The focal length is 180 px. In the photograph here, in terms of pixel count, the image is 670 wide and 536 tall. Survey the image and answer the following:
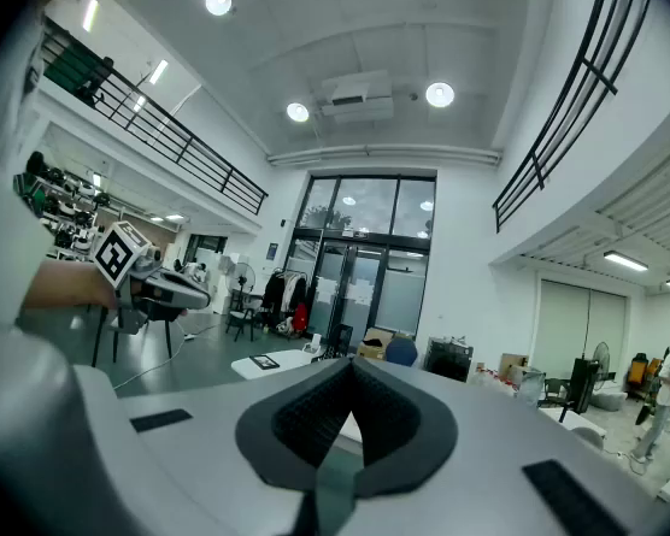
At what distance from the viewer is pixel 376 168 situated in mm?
4211

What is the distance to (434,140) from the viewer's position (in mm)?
3577

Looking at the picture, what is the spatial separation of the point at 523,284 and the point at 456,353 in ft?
7.146

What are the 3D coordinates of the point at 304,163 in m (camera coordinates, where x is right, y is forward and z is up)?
(-0.915, 4.789, 2.976)

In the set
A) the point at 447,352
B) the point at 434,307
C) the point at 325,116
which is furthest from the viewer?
the point at 325,116

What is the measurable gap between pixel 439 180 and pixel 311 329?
15.148ft

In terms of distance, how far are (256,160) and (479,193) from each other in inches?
232.67

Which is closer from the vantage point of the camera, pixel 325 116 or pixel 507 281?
pixel 507 281

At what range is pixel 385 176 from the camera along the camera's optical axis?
440.9 cm

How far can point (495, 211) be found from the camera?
2.875 metres

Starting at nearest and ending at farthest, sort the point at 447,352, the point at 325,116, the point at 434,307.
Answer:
the point at 447,352 → the point at 434,307 → the point at 325,116

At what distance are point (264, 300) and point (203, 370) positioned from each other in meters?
2.585

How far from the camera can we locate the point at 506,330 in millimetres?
2443

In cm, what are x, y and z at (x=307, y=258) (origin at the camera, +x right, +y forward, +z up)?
(-69.8, 467.0, 24.8)

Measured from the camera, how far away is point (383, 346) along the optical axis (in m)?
3.023

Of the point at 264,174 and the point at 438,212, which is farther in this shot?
the point at 264,174

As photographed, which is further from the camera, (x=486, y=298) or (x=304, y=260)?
(x=304, y=260)

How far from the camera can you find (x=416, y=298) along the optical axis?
351.8 cm

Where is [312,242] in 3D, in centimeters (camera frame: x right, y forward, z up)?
(-58.3, 471.6, 65.8)

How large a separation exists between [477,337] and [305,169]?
5.981 metres

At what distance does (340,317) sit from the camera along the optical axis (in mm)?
4004

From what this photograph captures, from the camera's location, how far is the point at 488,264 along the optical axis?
111.17 inches

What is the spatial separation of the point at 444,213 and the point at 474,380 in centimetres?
319.3
